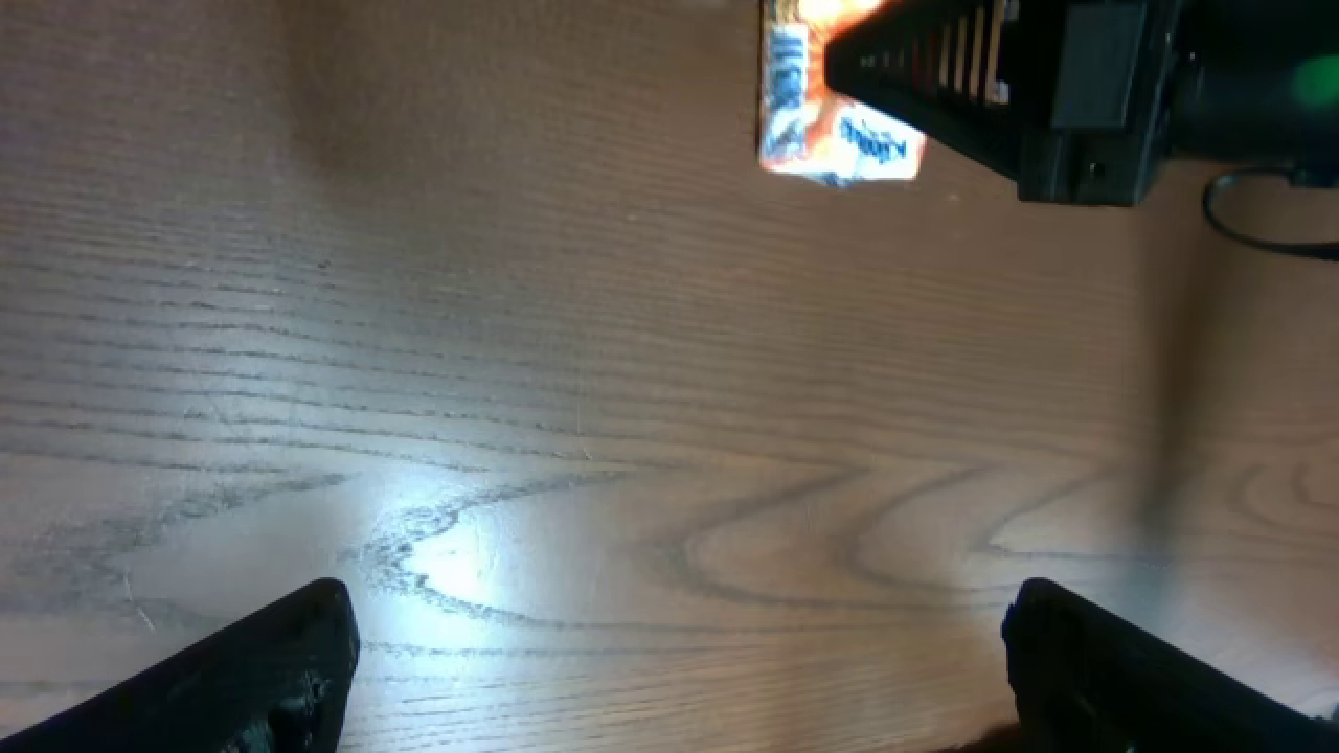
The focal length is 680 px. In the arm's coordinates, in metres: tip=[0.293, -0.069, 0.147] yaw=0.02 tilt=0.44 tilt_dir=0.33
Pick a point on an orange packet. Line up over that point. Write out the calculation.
Orange packet: pixel (829, 139)
Spot straight below the gripper: (481, 337)
Error right in the image ≈ 0.124 m
Error up in the image ≈ 0.067 m
Image right, in the arm's axes = (cos(yaw), sin(yaw)) = (cos(0.02), sin(0.02)) = (1.000, 0.020)
Image up, in the arm's axes = (-sin(yaw), cos(yaw)) = (-0.020, 1.000)
Move = error right · image right + error up · image up = 0.124 · (1.000, 0.020) + 0.067 · (-0.020, 1.000) = (0.123, 0.069) m
Goal = tip + move = (0.293, -0.069) + (0.123, 0.069) = (0.416, 0.000) m
Length of the move = √(0.123² + 0.069²) = 0.141 m
Lined up already (within 0.02 m)? 0.141 ≥ 0.02, so no
